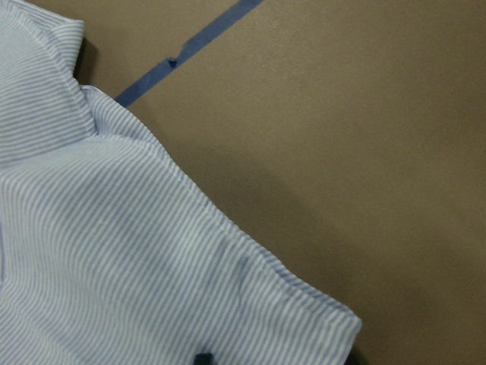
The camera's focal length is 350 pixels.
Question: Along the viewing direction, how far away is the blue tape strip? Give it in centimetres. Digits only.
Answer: 19.5

